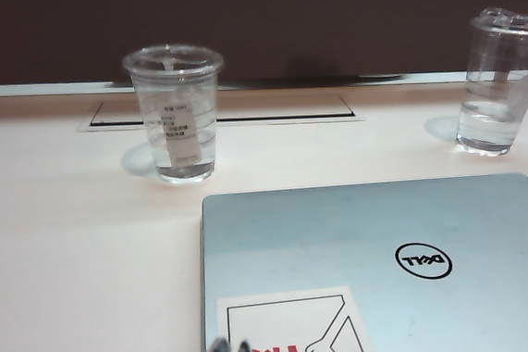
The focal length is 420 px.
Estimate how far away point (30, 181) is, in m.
0.45
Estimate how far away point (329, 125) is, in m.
0.59
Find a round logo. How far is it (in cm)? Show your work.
Location: (425, 261)
Edge pixels: (397, 260), (450, 260)
Size in the image = 450 − 397 = 53 px
Physical size ≈ 4.0 cm
Depth = focal length × physical size ÷ size in the image = 420 × 4.0 ÷ 53 = 31.7 cm
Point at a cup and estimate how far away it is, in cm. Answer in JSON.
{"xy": [172, 76], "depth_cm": 37.9}
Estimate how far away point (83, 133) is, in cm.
55.2
